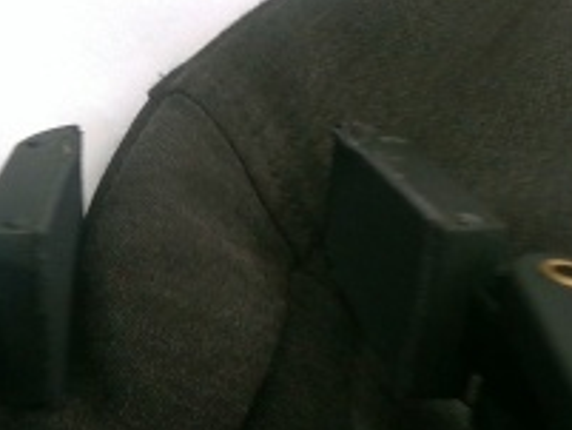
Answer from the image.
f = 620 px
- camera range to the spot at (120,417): 8.3 cm.
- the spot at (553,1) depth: 13.7 cm.
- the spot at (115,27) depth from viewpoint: 12.6 cm.
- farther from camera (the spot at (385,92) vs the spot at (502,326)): The spot at (385,92).
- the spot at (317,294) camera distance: 9.8 cm.
